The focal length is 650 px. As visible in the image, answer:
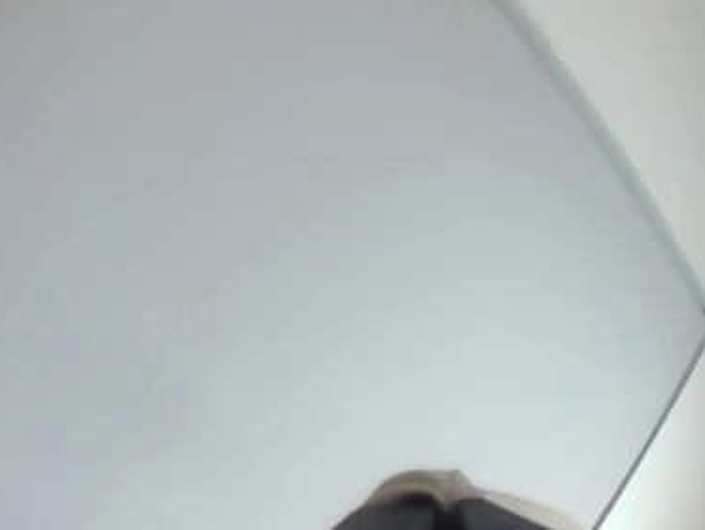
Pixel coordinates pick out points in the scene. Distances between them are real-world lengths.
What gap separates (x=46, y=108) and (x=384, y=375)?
0.580 meters

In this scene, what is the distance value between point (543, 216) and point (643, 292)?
0.318 meters

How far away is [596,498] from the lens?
1201 millimetres

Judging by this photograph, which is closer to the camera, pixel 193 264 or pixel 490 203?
pixel 193 264

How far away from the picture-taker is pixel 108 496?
75.2cm

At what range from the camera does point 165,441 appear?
2.567ft

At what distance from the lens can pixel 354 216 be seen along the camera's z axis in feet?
2.855

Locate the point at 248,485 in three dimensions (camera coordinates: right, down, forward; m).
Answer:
(-0.147, 0.294, 0.845)

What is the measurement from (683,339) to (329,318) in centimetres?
83.4

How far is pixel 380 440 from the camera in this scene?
938 millimetres

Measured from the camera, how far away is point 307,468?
0.884 meters

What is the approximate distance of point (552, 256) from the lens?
1.044 m

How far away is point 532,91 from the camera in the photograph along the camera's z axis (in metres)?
0.977

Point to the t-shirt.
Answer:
(414, 483)

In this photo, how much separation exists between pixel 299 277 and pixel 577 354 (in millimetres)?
555

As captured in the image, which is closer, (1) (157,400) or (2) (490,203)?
(1) (157,400)

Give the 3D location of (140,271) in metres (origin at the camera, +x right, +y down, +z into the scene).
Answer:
(-0.251, 0.003, 0.745)

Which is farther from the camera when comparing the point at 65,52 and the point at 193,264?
the point at 193,264
